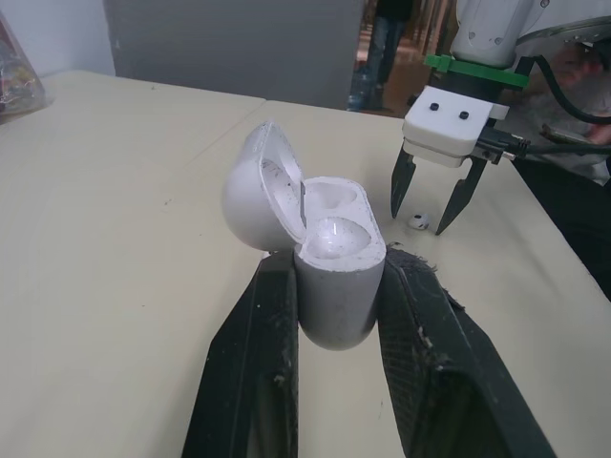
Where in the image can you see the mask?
not in the image

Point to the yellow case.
no yellow case in view

